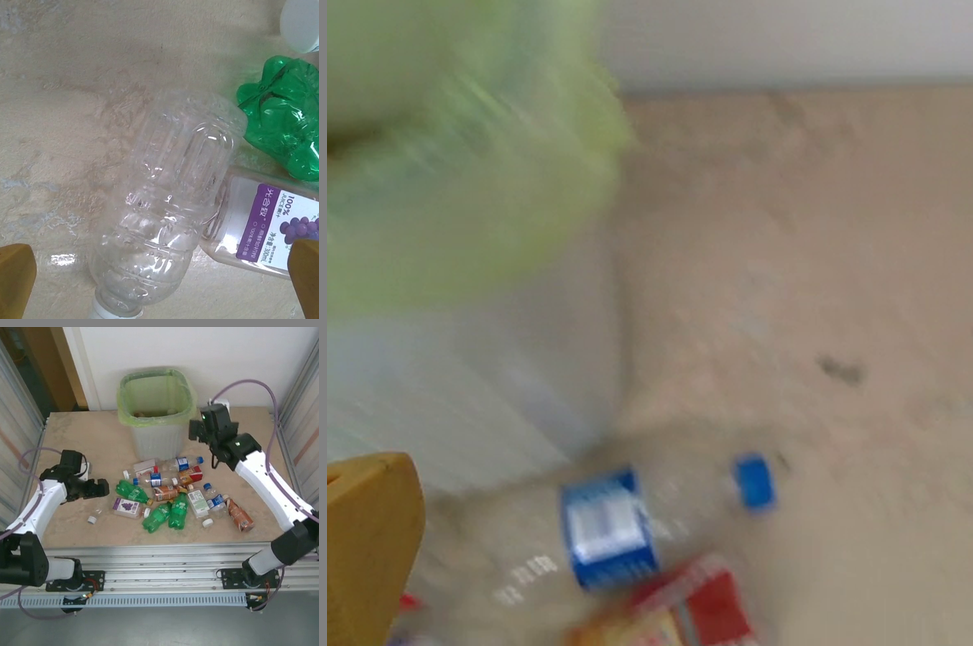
Question: The blue-capped bottle near (607, 528) is how far from the camera? (in cm) Reply in plain English.
Answer: That's 33.2 cm.

Question: vertical offset, wrist-cam image, gripper line to the blue-capped bottle near (607, 528)
(in cm) Reply in plain English.
Answer: 20.3 cm down in the tool frame.

Question: Say whether the blue-capped bottle near (607, 528) is left of the gripper. Answer yes or no.
Answer: Yes.

